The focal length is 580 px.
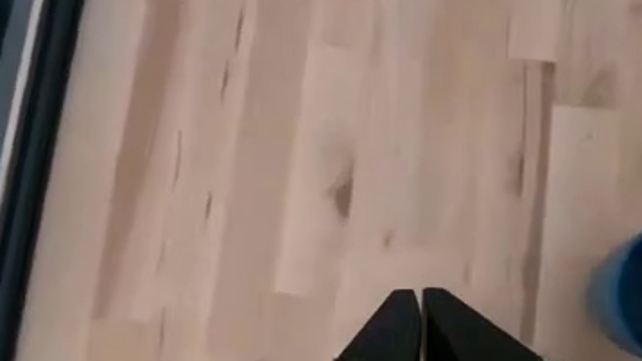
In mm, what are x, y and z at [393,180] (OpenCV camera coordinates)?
(51, 0, 401)

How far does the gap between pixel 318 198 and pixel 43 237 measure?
8.13 inches

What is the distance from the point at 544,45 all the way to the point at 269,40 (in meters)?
0.198

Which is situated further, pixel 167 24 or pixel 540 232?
pixel 167 24

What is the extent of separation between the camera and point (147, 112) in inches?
17.58

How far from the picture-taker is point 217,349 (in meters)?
0.401

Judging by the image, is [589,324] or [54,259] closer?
[589,324]

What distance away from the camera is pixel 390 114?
16.21 inches

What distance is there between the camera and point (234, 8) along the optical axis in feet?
1.480

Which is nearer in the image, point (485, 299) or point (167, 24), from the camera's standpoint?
point (485, 299)

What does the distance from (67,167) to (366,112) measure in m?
0.227

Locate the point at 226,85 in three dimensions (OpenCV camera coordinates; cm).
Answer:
(-6.8, -6.9, 43.9)

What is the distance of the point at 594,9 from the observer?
1.312ft

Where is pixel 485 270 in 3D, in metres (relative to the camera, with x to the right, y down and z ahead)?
(0.110, 0.060, 0.378)

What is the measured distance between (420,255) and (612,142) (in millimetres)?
151

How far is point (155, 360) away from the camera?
1.337ft

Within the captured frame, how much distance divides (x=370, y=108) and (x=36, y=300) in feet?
0.914

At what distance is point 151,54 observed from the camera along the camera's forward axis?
45.6 centimetres

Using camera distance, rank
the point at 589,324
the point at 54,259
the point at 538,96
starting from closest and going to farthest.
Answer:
the point at 589,324 → the point at 538,96 → the point at 54,259

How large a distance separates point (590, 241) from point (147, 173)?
314mm

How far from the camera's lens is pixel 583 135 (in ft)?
1.258

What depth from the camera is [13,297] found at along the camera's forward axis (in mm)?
428

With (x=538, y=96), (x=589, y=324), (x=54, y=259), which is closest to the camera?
(x=589, y=324)
